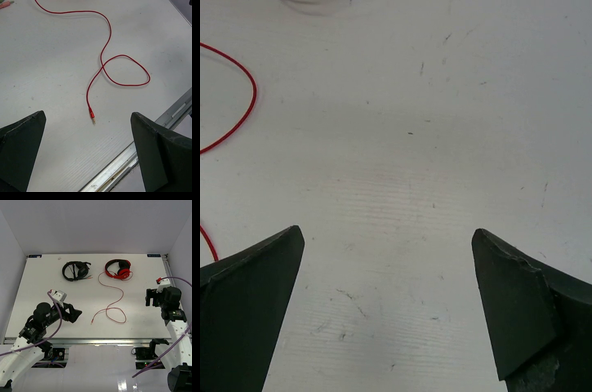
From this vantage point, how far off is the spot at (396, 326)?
283 mm
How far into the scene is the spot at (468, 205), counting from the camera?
302 mm
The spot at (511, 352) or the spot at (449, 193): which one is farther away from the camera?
the spot at (449, 193)
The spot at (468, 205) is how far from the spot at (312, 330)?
180 mm
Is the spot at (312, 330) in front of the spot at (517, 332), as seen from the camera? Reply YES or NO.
NO
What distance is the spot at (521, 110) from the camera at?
318 mm
